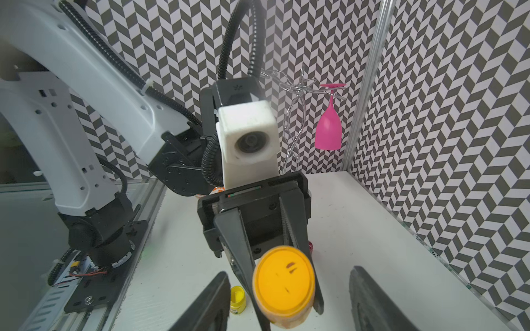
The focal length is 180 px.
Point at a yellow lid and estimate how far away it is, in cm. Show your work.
Pixel: (284, 275)
Endpoints: (257, 266), (312, 296)
Apparent span = √((312 - 257)² + (296 - 266)²) = 63 px
Real span ≈ 3.1 cm
Depth = focal length · real span / apparent span = 180 · 3.1 / 63 = 8.9 cm
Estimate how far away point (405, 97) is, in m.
0.559
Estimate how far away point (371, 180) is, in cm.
70.7
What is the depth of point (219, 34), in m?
0.517
